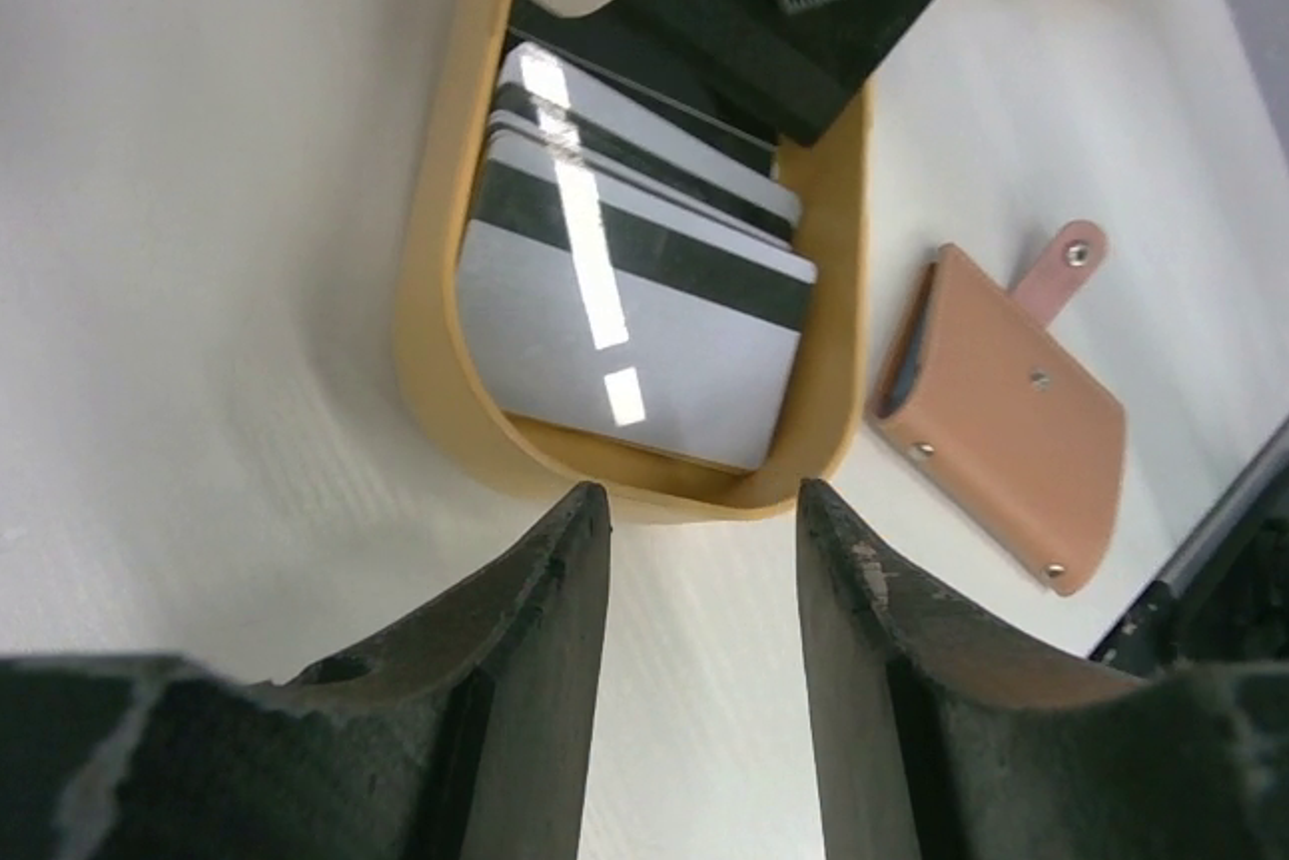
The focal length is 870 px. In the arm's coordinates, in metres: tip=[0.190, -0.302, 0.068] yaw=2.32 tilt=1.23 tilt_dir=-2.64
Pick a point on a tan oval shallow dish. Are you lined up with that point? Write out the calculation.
Tan oval shallow dish: at (519, 455)
Going straight down, the gripper lands at: (645, 514)
Gap right in the image ≈ -0.024 m
Gap up in the image ≈ 0.009 m
Image right, in the arm's axes = (cos(yaw), sin(yaw)) = (cos(2.32), sin(2.32)) = (-0.681, 0.732)
Image up, in the arm's axes = (-sin(yaw), cos(yaw)) = (-0.732, -0.681)
Move = gap right × image right + gap up × image up = -0.024 × (-0.681, 0.732) + 0.009 × (-0.732, -0.681) = (0.010, -0.024) m
Goal = tip + move = (0.190, -0.302) + (0.010, -0.024) = (0.200, -0.326) m
Length of the move = √(0.010² + (-0.024)²) = 0.026 m
Lined up (within 0.02 m)? 0.026 ≥ 0.02, so no
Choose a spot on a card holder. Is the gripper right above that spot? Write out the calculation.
Card holder: at (994, 412)
Going straight down, the gripper lands at: (645, 514)
Gap right in the image ≈ 0.144 m
Gap up in the image ≈ 0.046 m
Image right, in the arm's axes = (cos(yaw), sin(yaw)) = (cos(2.32), sin(2.32)) = (-0.681, 0.732)
Image up, in the arm's axes = (-sin(yaw), cos(yaw)) = (-0.732, -0.681)
Move = gap right × image right + gap up × image up = 0.144 × (-0.681, 0.732) + 0.046 × (-0.732, -0.681) = (-0.132, 0.074) m
Goal = tip + move = (0.190, -0.302) + (-0.132, 0.074) = (0.058, -0.228) m
Length of the move = √((-0.132)² + 0.074²) = 0.151 m
Lined up (within 0.02 m)? 0.151 ≥ 0.02, so no
